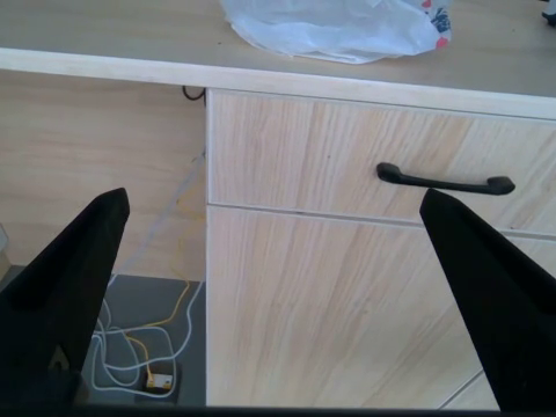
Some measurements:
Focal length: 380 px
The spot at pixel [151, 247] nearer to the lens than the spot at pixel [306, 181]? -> No
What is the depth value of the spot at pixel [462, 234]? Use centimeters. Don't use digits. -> Eleven centimetres
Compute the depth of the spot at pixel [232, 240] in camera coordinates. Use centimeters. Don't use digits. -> Forty-three centimetres
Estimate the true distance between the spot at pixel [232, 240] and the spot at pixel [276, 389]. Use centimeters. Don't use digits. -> Forty-one centimetres
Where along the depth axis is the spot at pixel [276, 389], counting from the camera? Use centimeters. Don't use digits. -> Seventy-one centimetres
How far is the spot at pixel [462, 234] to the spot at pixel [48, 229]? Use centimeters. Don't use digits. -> One hundred twenty-four centimetres
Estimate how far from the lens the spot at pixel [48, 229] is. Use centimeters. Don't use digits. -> One hundred ten centimetres
